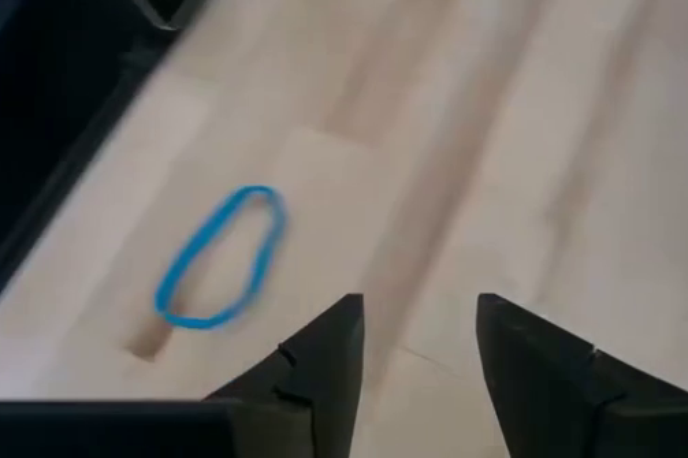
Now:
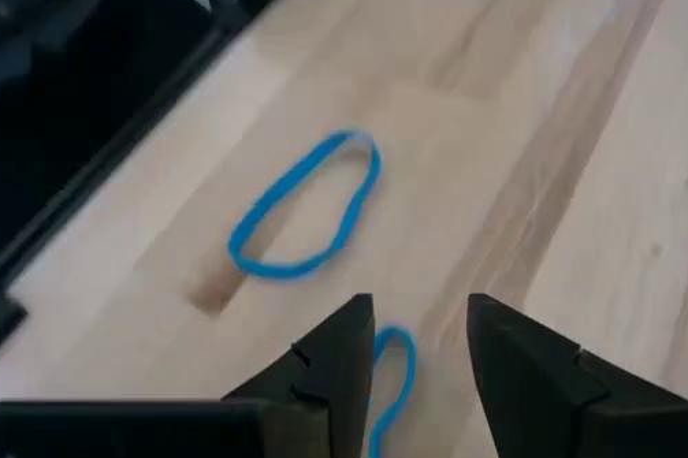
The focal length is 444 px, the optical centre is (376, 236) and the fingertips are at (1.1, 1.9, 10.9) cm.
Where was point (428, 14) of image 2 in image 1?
[322, 55]
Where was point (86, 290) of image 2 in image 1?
[36, 344]
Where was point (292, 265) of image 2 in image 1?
[213, 313]
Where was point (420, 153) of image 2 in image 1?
[317, 202]
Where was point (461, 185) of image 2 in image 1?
[353, 230]
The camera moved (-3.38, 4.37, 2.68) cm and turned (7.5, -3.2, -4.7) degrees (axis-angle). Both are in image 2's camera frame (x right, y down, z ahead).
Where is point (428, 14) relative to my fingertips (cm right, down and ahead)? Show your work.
In image 1: (322, 55)
Lens distortion: small
With the camera's turn undone = (322, 55) rotated by (-7.5, 3.2, 4.7) degrees = (361, 118)
Disparity in y = 118 - 14 = 104 px
Pixels from centre = 118 - 236 = -118 px
Depth = (focal length * move down - pixels from centre * move ahead) / disparity = (444 * 4.37 - (-118) * 2.68) / 104 = (1940.28 - (-316.24)) / 104 = 2256.52 / 104 = 21.7 cm
Right of the camera = (x - centre x) * depth / focal length = (428 - 376) * 21.7 / 444 = 2.5 cm
Down from the camera = (y - centre y) * depth / focal length = (14 - 236) * 21.7 / 444 = -10.8 cm
From the fingertips = (right, down, depth) - fingertips = (2.5, -10.8, 21.7) - (1.1, 1.9, 10.9) = (1.4, -12.7, 10.8) cm
Is that point where the fingertips would close? no
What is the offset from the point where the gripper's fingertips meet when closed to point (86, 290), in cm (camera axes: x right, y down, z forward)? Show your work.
In image 1: (36, 344)
Lens distortion: small
With the camera's turn undone = (36, 344) rotated by (-7.5, 3.2, 4.7) degrees = (53, 374)
Disparity in y = 374 - 290 = 84 px
Pixels from centre = 374 - 236 = 138 px
Depth = (focal length * move down - pixels from centre * move ahead) / disparity = (444 * 4.37 - 138 * 2.68) / 84 = (1940.28 - 369.84) / 84 = 1570.44 / 84 = 18.7 cm
Right of the camera = (x - centre x) * depth / focal length = (86 - 376) * 18.7 / 444 = -12.2 cm
Down from the camera = (y - centre y) * depth / focal length = (290 - 236) * 18.7 / 444 = 2.3 cm
From the fingertips = (right, down, depth) - fingertips = (-12.2, 2.3, 18.7) - (1.1, 1.9, 10.9) = (-13.3, 0.4, 7.8) cm
Is that point where the fingertips would close? no
